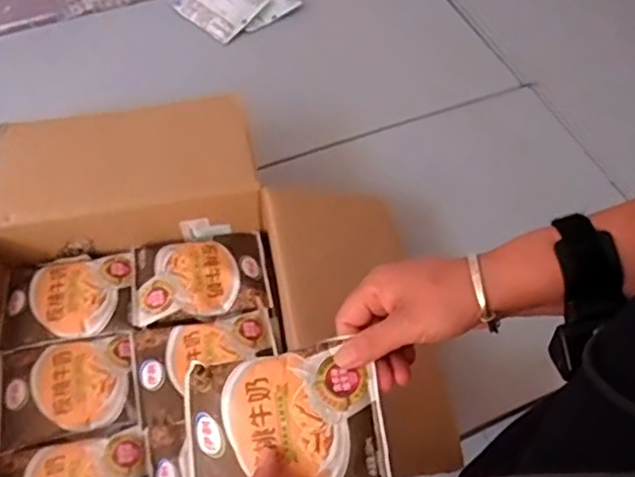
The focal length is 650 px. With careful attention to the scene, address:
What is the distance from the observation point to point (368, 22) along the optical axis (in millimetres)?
1028

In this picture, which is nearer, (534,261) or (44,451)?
(534,261)

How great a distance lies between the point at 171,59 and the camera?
3.381 feet

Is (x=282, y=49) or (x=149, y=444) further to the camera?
(x=282, y=49)

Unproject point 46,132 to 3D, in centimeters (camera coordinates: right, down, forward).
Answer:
(-27.2, -10.7, 68.6)

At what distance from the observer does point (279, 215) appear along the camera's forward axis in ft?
2.134

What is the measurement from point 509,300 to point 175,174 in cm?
40.1

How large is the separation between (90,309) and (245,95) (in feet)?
1.649

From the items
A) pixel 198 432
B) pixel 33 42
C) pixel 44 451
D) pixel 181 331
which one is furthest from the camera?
pixel 33 42

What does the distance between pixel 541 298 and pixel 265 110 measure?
2.385ft

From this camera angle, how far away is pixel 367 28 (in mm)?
1029

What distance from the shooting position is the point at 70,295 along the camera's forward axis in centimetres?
65.9

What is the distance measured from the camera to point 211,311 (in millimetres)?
653

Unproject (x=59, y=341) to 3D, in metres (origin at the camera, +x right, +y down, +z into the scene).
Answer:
(-0.244, 0.098, 0.638)

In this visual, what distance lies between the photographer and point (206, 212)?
0.691 metres

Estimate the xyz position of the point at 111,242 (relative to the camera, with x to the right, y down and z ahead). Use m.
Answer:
(-0.213, 0.004, 0.697)

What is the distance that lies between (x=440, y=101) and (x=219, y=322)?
0.532 meters

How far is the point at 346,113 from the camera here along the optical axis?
3.402ft

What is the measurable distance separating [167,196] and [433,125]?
338 millimetres

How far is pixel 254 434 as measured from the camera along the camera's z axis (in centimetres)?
43.0

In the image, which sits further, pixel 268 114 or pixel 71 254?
pixel 268 114

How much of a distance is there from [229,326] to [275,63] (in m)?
0.521

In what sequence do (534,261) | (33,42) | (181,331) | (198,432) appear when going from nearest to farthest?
(534,261) < (198,432) < (181,331) < (33,42)
